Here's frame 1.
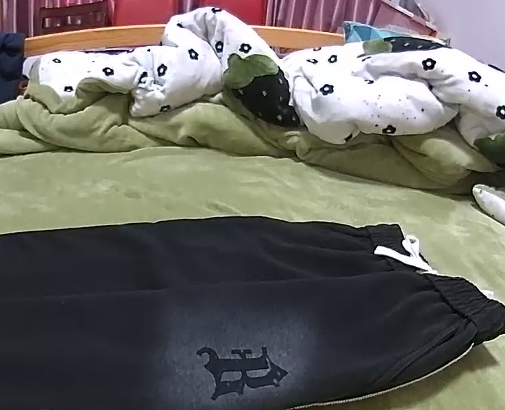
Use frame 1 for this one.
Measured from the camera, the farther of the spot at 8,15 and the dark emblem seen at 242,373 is the spot at 8,15.
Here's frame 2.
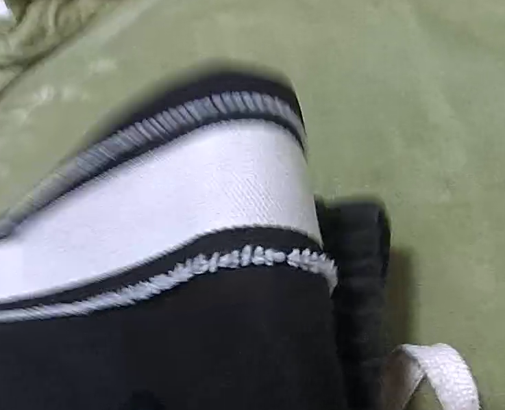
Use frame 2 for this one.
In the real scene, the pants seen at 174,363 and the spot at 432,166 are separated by 11.8 cm, point to point.
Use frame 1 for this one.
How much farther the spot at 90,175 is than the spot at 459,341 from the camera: 41.2 cm.
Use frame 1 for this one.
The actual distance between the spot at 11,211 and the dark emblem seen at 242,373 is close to 49.5 cm.
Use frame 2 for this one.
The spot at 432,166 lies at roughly 15.5 cm from the camera.
